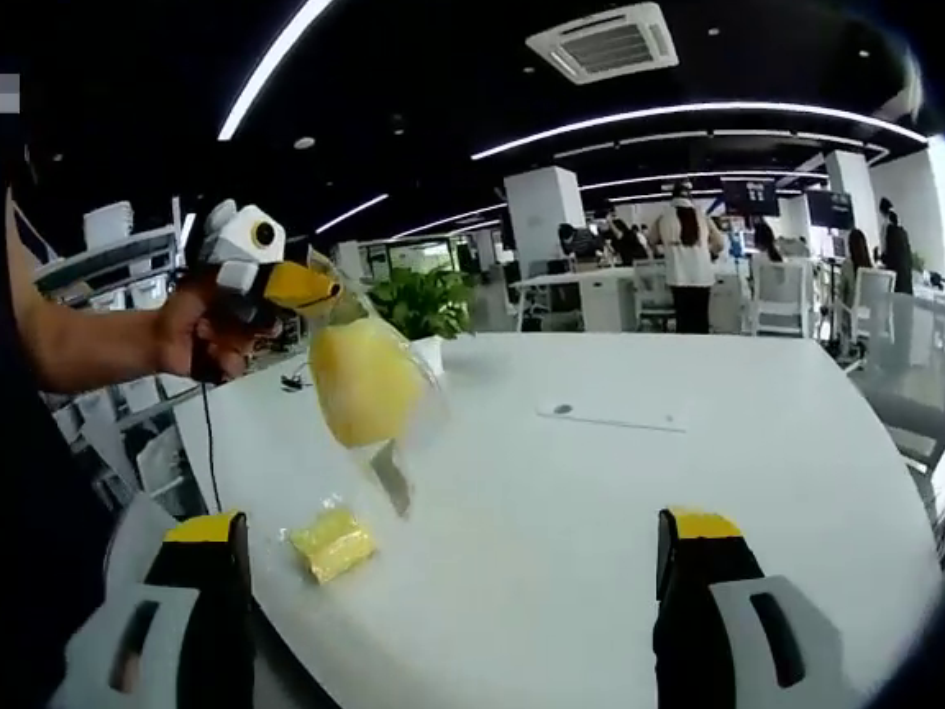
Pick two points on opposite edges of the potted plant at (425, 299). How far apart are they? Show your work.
True size ≈ 23.9 cm
Edge pixels: (396, 268), (458, 334)
Size in pixels = √((458 - 396)² + (334 - 268)²) = 91 px
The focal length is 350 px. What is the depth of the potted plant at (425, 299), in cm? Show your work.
Distance = focal length × true size / size in pixels = 350 × 23.9 / 91 = 91.9 cm
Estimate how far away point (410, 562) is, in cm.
35.0
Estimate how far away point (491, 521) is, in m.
0.40
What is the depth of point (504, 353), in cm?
110.1
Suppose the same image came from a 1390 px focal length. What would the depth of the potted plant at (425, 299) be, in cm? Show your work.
Distance = focal length × true size / size in pixels = 1390 × 23.9 / 91 = 365.1 cm
